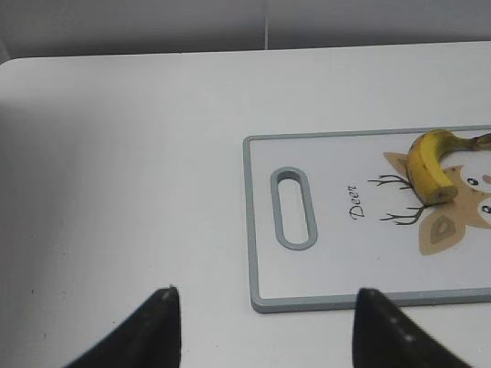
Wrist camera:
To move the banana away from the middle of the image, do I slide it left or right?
right
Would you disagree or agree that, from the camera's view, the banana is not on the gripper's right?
disagree
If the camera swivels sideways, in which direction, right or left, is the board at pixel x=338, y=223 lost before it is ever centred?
left
